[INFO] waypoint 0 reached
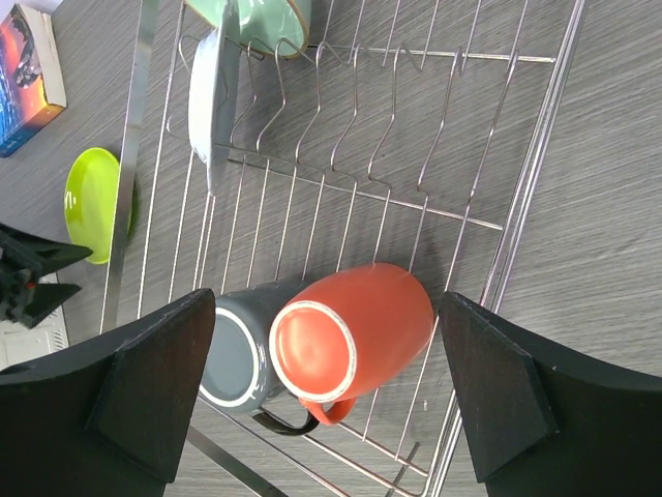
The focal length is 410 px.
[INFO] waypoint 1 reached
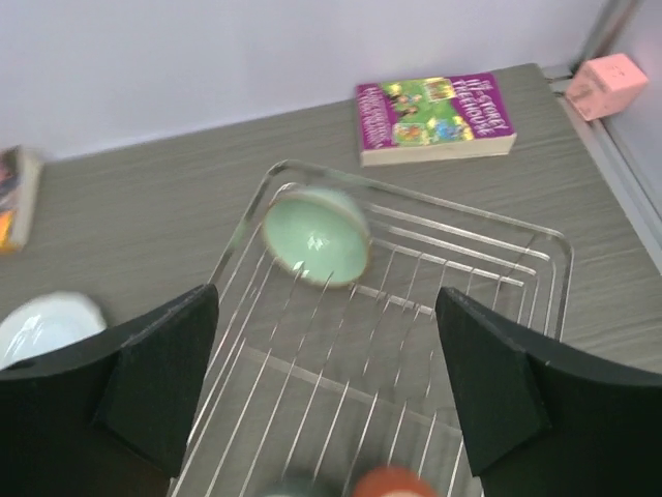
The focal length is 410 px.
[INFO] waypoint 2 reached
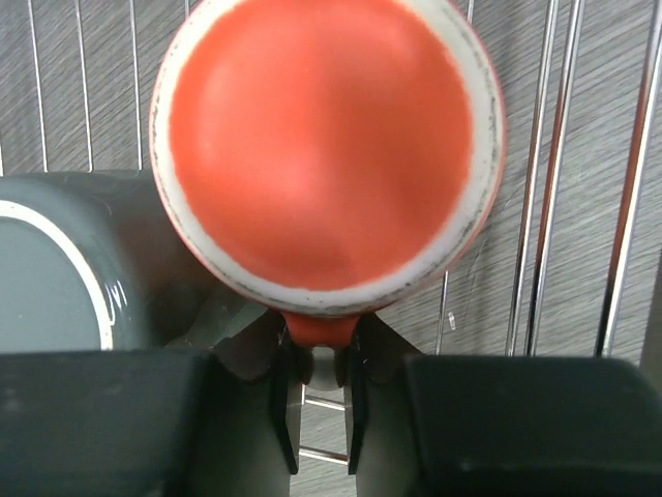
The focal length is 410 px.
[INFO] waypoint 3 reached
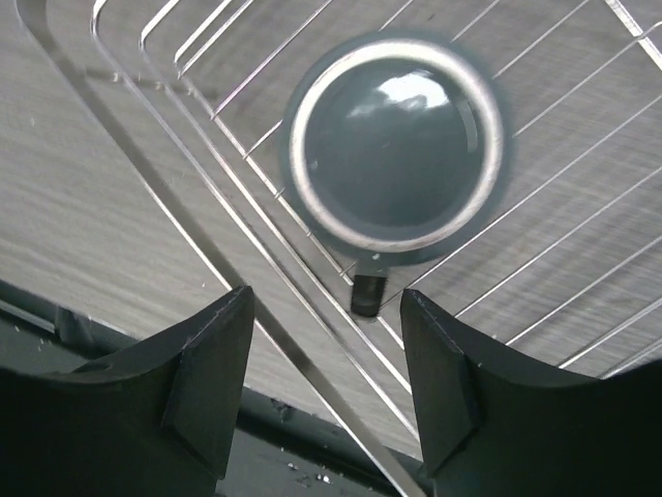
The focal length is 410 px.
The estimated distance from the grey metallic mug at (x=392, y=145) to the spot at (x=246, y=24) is seventeen centimetres.
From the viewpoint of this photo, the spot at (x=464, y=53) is thirteen centimetres away.
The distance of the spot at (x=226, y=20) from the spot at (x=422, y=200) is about nineteen centimetres.
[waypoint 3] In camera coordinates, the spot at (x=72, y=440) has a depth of five centimetres.
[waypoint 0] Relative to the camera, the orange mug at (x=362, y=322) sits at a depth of twenty-two centimetres.
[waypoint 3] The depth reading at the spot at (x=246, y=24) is twenty-five centimetres.
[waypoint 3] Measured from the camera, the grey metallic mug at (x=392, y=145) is fourteen centimetres away.
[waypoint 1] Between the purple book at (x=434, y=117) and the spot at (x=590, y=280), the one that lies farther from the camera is the purple book at (x=434, y=117).
